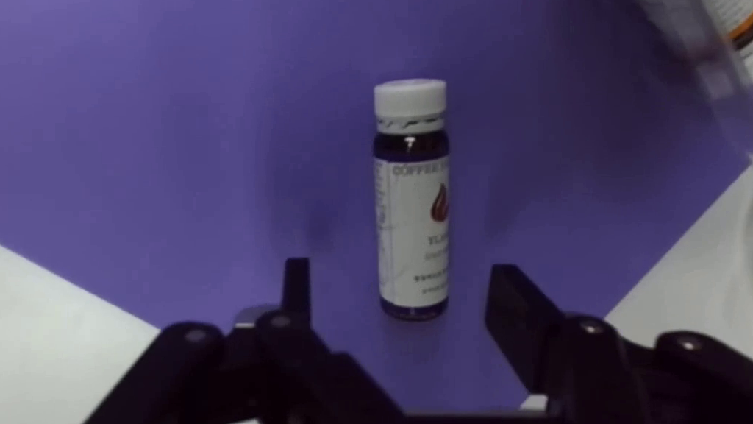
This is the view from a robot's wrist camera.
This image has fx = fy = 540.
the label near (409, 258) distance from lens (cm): 18.1
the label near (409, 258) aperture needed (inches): 0.9
